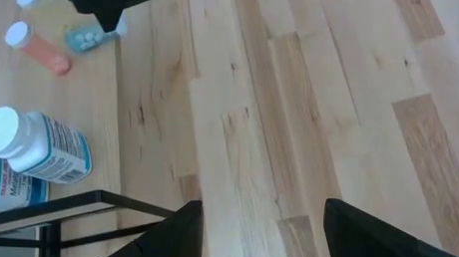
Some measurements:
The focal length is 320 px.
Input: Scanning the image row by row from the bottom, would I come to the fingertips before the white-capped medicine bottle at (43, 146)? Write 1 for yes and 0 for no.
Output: 1.
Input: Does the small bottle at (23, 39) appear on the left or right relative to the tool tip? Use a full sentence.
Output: Horizontally, the small bottle at (23, 39) is offset from the gripper to the left.
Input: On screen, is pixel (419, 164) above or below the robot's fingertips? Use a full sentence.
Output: In the picture, pixel (419, 164) is above the robot's fingertips.
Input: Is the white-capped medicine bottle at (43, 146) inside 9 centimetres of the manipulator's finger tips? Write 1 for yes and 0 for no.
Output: 0
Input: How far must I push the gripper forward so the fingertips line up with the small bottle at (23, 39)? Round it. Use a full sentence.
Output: The gripper's remaining advance to be level with the small bottle at (23, 39) is 23 centimetres.
